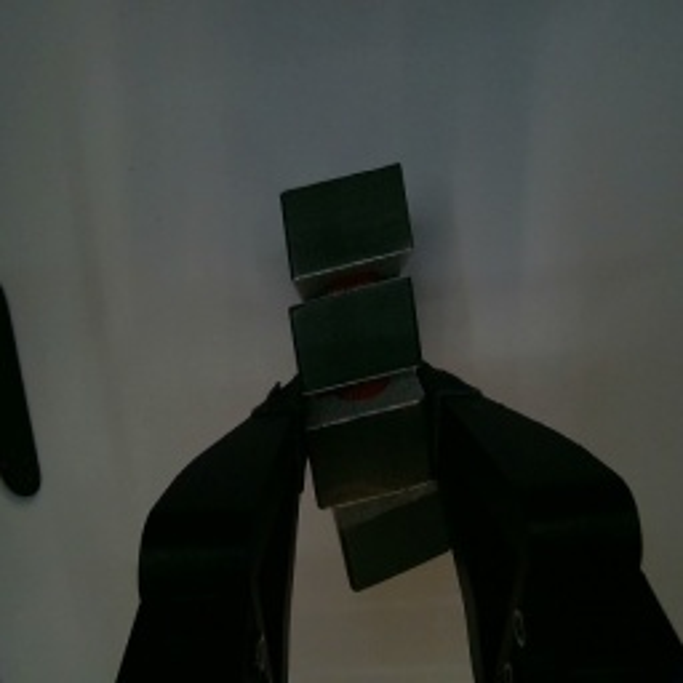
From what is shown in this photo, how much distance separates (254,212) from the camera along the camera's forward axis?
0.173 m

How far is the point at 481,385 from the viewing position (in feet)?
0.576

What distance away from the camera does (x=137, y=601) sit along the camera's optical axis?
0.201m

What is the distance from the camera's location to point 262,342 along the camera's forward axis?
180mm

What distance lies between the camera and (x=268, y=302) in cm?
17.8

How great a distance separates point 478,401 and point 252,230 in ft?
0.356

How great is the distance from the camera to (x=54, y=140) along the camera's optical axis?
17.7 centimetres

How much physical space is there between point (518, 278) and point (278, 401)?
0.352 ft

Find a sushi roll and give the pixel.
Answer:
(356,294)

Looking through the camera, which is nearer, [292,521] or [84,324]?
[292,521]

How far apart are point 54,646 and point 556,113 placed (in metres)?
0.295

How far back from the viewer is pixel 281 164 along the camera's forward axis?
0.558 ft

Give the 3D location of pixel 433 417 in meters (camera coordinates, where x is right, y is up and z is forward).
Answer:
(0.025, -0.016, 0.119)

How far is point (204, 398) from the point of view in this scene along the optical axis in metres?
0.186

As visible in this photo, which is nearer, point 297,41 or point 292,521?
point 292,521

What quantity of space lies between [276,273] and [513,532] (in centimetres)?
12.6

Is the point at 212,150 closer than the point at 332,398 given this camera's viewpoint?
No

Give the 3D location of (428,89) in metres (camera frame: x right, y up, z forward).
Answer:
(0.033, 0.074, 0.162)
